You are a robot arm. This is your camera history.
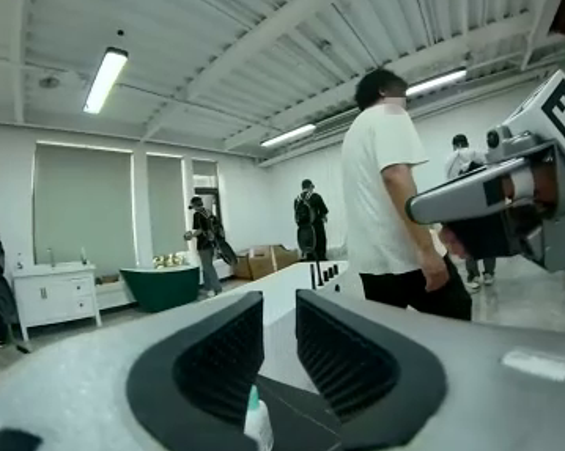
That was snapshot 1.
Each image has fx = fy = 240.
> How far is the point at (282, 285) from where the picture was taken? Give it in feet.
approx. 6.8 feet
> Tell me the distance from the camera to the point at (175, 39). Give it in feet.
approx. 5.6 feet
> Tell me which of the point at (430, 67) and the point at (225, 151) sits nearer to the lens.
the point at (430, 67)
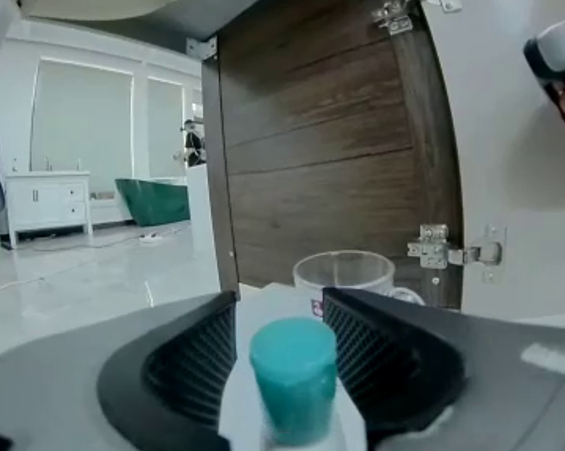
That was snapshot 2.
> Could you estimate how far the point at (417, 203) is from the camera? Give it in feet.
approx. 0.9 feet
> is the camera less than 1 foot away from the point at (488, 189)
yes
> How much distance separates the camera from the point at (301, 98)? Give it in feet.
approx. 1.1 feet
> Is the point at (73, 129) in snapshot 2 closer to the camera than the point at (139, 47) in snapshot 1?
no
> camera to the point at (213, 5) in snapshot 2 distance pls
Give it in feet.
approx. 1.1 feet
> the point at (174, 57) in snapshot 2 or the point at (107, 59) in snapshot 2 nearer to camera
the point at (107, 59) in snapshot 2
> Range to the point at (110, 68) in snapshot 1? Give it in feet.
approx. 4.8 feet
